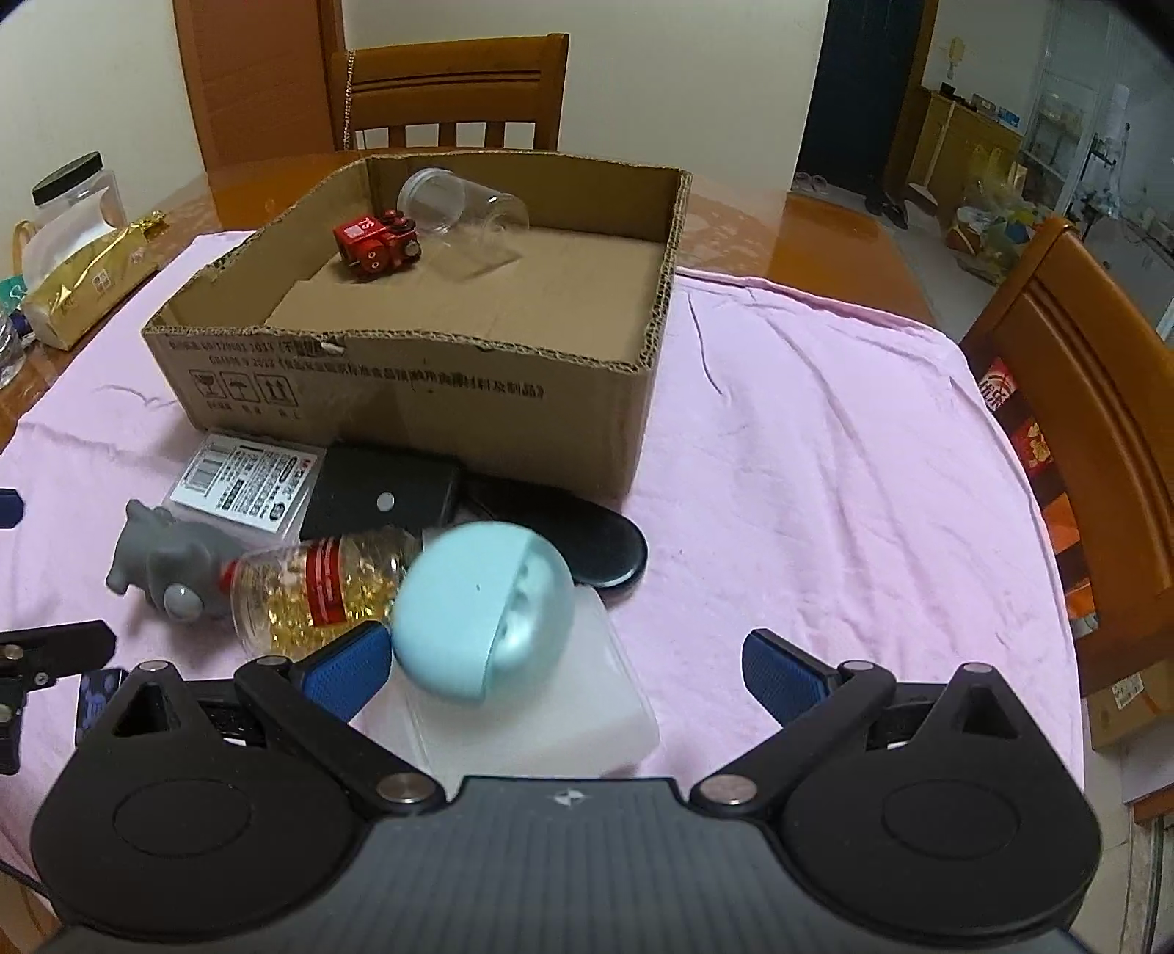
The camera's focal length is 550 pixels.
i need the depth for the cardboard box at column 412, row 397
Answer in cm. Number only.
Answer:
20.4
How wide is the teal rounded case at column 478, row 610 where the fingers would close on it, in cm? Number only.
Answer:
4.6
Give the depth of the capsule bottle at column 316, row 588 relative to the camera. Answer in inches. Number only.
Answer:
6.4
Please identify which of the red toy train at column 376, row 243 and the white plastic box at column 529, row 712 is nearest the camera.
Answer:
white plastic box
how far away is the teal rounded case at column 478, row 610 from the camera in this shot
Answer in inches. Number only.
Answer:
5.1
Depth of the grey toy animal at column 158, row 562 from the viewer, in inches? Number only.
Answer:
6.3
